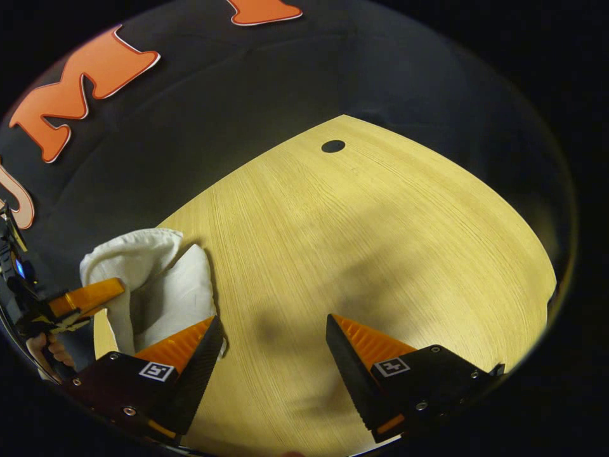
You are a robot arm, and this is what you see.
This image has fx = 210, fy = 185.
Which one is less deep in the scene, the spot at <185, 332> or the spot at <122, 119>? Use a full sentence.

The spot at <185, 332> and the spot at <122, 119> differ in depth, and the closer of them is the spot at <185, 332>.

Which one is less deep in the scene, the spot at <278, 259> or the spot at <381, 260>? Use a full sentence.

The spot at <278, 259> and the spot at <381, 260> differ in depth, and the closer of them is the spot at <381, 260>.

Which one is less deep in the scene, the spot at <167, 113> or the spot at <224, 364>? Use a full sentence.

The spot at <167, 113> and the spot at <224, 364> differ in depth, and the closer of them is the spot at <224, 364>.

